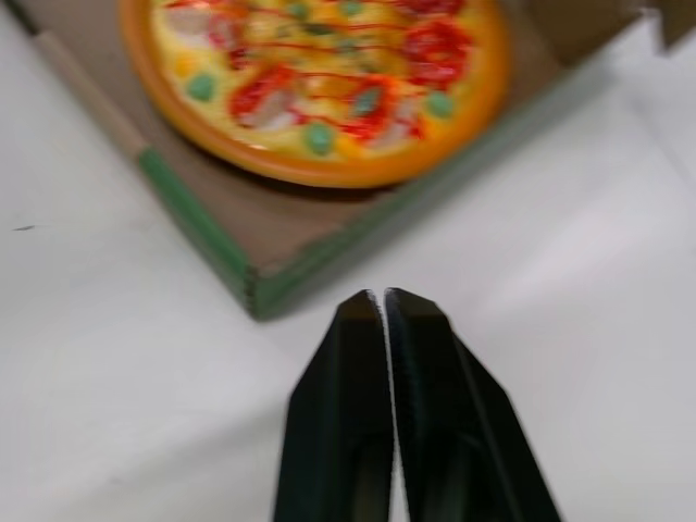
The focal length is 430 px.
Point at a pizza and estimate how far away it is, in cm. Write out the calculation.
Position in the image: (332, 92)
Opposite edges: (168, 93), (505, 93)
Size in the image = 505 - 168 = 337 px
Physical size ≈ 14.4 cm
Depth = focal length × physical size / size in the image = 430 × 14.4 / 337 = 18.4 cm
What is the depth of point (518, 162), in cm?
20.3
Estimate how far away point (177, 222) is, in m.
0.161
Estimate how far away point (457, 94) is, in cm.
18.6
